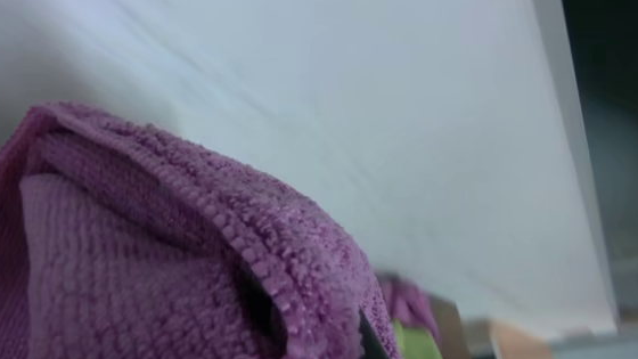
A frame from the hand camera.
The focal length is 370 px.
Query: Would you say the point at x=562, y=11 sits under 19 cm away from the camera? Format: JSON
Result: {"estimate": false}
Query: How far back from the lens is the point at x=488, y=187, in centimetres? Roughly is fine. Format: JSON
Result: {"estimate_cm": 48}
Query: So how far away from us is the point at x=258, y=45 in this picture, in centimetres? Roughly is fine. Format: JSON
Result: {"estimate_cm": 27}
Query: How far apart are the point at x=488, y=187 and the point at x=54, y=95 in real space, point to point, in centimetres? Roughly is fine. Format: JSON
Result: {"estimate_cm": 47}
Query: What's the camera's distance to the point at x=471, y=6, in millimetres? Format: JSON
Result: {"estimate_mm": 268}
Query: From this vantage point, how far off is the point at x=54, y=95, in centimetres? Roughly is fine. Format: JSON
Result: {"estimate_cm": 28}
